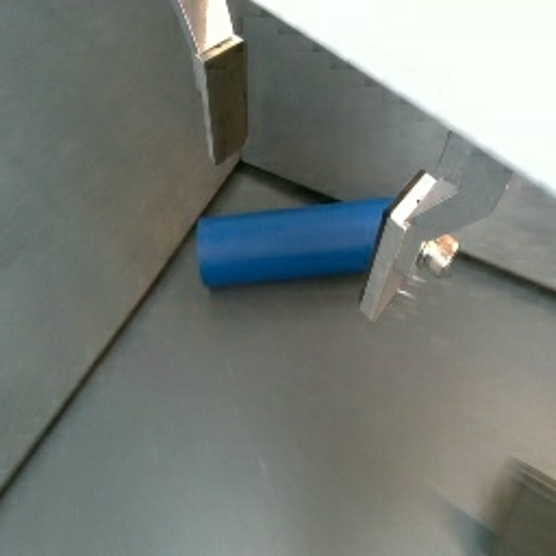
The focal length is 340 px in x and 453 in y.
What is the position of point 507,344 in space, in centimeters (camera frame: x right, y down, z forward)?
(16.1, 3.3, 23.0)

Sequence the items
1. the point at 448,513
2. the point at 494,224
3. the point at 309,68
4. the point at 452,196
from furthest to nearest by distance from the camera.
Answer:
1. the point at 309,68
2. the point at 494,224
3. the point at 448,513
4. the point at 452,196

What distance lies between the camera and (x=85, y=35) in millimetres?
253

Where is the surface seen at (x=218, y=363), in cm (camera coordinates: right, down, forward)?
(-3.7, 4.4, 24.0)

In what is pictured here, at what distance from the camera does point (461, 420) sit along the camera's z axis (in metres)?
0.209

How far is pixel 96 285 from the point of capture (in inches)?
9.66

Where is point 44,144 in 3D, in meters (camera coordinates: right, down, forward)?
(-0.156, -0.070, 0.231)

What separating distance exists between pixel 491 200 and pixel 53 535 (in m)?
0.248

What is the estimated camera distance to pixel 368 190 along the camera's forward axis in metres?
0.285

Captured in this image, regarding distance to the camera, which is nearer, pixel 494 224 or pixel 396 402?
pixel 396 402

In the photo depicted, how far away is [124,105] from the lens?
10.53 inches

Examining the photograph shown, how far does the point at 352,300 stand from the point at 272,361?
0.232 feet

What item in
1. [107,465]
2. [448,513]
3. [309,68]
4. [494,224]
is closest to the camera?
[448,513]

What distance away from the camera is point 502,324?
23.8 centimetres

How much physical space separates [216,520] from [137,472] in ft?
0.181

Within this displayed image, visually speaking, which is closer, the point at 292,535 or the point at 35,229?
the point at 292,535

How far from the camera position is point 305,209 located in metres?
0.240

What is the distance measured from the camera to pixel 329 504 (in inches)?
7.59

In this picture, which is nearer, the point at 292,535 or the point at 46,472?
the point at 292,535

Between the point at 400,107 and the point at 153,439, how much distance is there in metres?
0.260

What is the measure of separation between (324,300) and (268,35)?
0.639 ft

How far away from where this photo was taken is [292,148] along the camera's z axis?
31.1 cm

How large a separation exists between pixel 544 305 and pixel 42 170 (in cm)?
35.9
